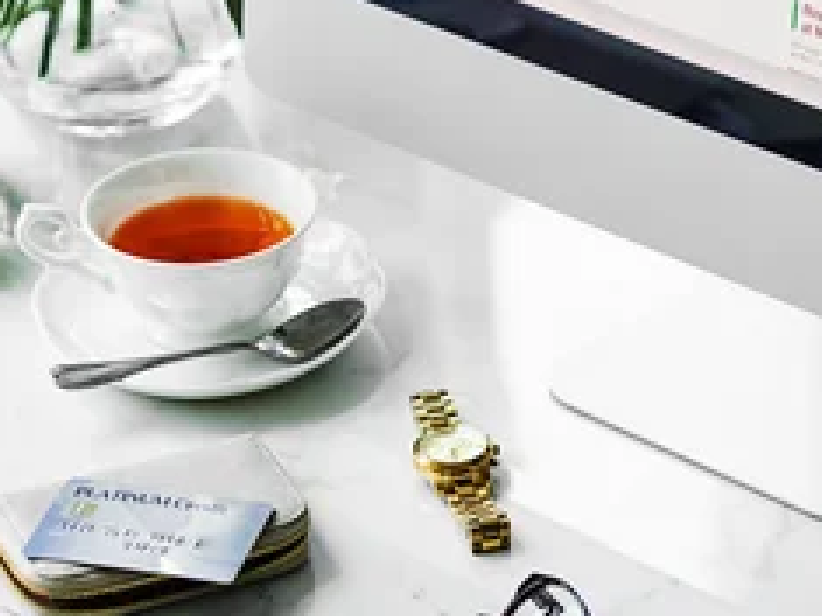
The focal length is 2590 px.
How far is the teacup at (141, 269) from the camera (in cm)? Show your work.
Edge pixels: (17, 223), (313, 223)
Physical span across the line of sight ≈ 15.7 cm
Span in the image = 313 − 17 = 296 px
Depth = focal length × physical span / span in the image = 2590 × 15.7 / 296 = 137.4 cm
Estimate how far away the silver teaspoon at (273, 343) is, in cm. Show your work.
Edge pixels: (58, 386), (366, 311)
Physical span across the line of sight ≈ 16.4 cm
Span in the image = √((366 − 58)² + (386 − 311)²) = 317 px
Depth = focal length × physical span / span in the image = 2590 × 16.4 / 317 = 134.0 cm
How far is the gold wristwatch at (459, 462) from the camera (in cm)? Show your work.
Edge pixels: (410, 396), (510, 543)
Physical span across the line of sight ≈ 8.6 cm
Span in the image = √((510 − 410)² + (543 − 396)²) = 178 px
Depth = focal length × physical span / span in the image = 2590 × 8.6 / 178 = 125.1 cm
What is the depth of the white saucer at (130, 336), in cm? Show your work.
Edge pixels: (46, 345), (385, 286)
Physical span across the line of sight ≈ 18.4 cm
Span in the image = √((385 − 46)² + (345 − 286)²) = 344 px
Depth = focal length × physical span / span in the image = 2590 × 18.4 / 344 = 138.5 cm
